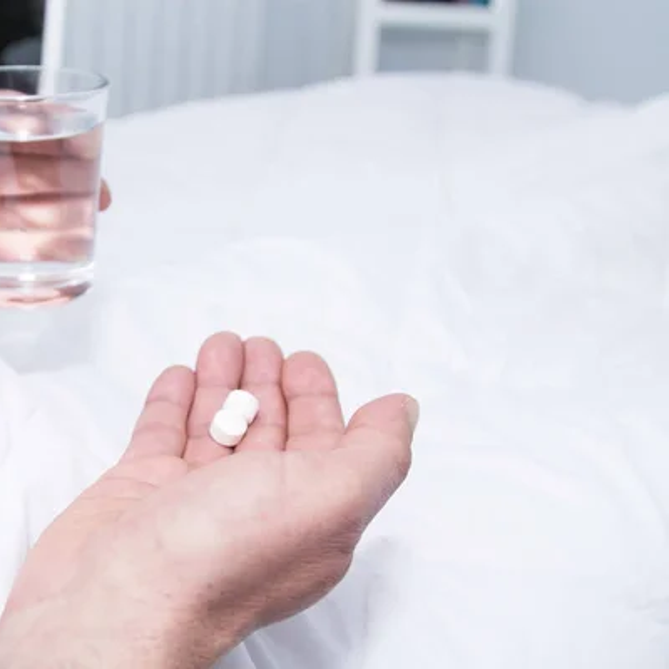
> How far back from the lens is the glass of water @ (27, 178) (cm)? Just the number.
67.7
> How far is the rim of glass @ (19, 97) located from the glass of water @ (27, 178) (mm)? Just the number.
34
